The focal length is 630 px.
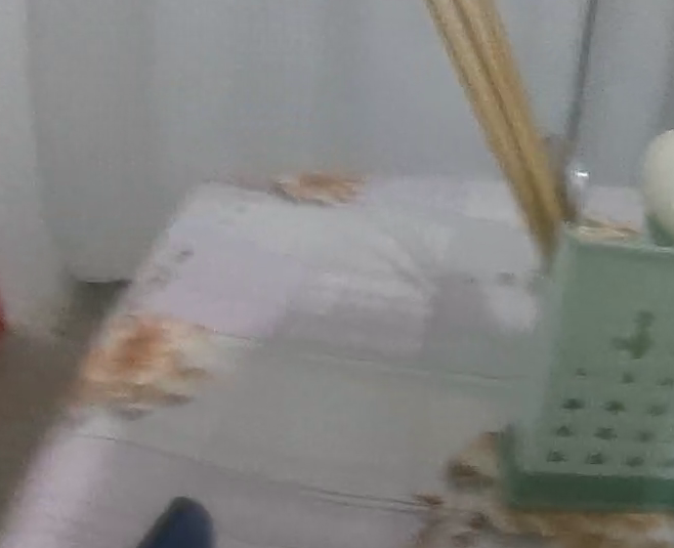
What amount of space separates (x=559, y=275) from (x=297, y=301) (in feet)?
0.757

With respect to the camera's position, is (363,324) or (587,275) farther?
(363,324)

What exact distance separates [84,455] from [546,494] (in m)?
0.241

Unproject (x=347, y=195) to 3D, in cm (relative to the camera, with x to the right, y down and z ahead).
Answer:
(0.9, -7.2, 57.6)

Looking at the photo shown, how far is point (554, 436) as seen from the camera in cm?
26.3

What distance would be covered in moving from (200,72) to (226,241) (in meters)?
0.626

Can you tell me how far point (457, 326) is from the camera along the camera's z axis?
406mm

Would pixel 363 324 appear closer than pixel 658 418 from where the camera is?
No

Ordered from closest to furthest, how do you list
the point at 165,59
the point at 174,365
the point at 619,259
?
1. the point at 619,259
2. the point at 174,365
3. the point at 165,59

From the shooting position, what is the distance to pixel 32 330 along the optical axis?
1195 millimetres

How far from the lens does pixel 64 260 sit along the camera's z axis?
50.26 inches

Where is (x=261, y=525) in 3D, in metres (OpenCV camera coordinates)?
(-0.038, 0.115, 0.276)

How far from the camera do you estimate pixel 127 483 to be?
0.296 meters

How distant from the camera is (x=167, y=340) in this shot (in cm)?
39.4

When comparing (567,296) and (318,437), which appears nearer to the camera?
(567,296)

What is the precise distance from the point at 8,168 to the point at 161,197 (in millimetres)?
311

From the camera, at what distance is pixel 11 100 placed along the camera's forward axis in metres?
1.031

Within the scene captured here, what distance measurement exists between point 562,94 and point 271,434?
793 mm

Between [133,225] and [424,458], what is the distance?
101.7 cm

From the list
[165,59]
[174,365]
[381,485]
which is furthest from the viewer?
[165,59]

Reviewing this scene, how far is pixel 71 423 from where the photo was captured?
1.085 ft

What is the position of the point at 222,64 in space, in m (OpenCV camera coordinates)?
(-0.201, -0.349, 1.009)

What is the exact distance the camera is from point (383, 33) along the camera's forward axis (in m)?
0.930
